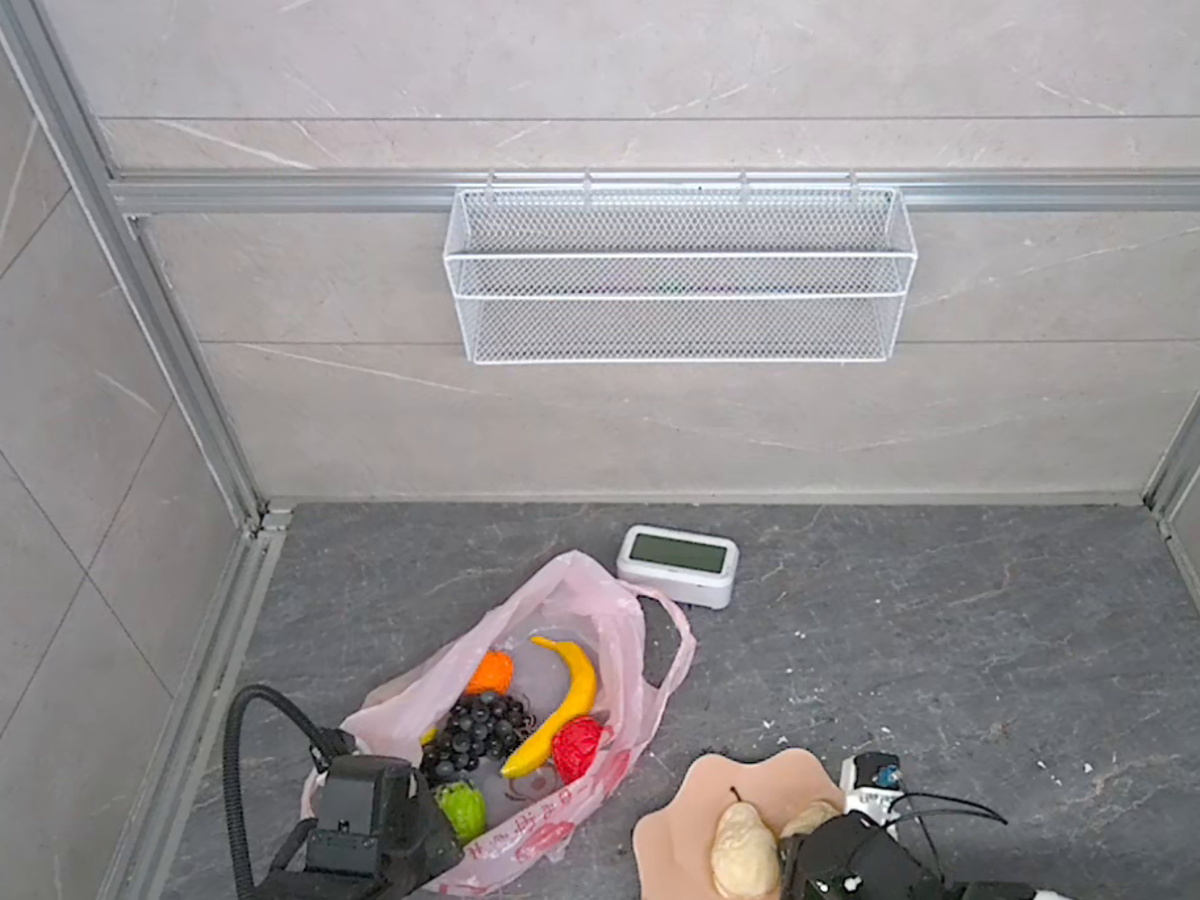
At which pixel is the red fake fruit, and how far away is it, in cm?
(572, 742), 93.3 cm
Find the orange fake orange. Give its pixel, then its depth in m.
(494, 674), 1.006 m
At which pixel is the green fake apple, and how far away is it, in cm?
(465, 807), 89.5 cm
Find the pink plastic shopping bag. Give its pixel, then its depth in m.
(634, 648), 0.949 m
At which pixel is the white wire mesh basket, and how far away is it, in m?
(592, 285), 1.026 m
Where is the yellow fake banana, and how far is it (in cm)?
(572, 708), 100.0 cm
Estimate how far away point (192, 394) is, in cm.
109.6
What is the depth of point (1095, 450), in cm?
121.6
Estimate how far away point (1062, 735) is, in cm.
102.2
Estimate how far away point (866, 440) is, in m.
1.200
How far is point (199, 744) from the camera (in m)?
1.039
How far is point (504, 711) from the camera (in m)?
0.981
